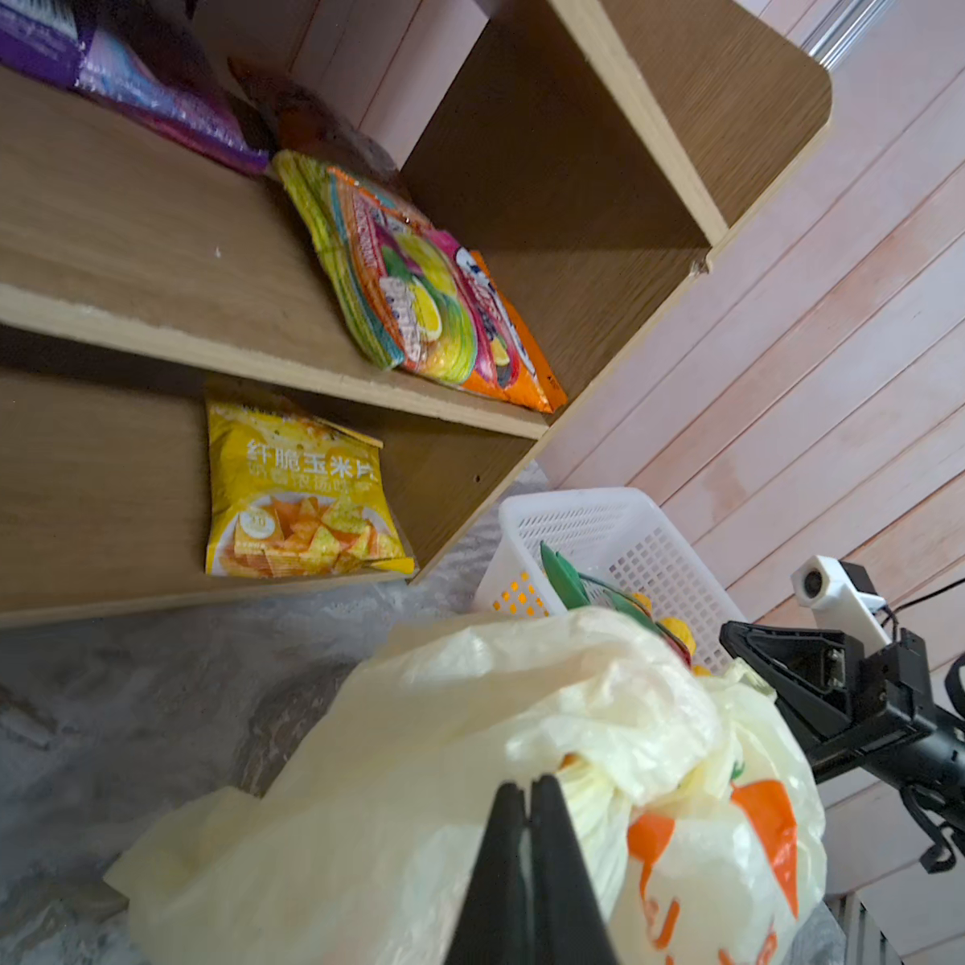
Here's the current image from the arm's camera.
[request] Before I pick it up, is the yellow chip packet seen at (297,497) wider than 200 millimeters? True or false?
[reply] False
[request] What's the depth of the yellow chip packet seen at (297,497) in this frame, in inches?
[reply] Roughly 14.0 inches
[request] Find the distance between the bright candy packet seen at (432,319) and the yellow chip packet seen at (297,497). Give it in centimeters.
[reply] Roughly 16.1 centimeters
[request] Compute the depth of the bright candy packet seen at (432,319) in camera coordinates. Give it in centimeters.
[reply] Roughly 26.1 centimeters
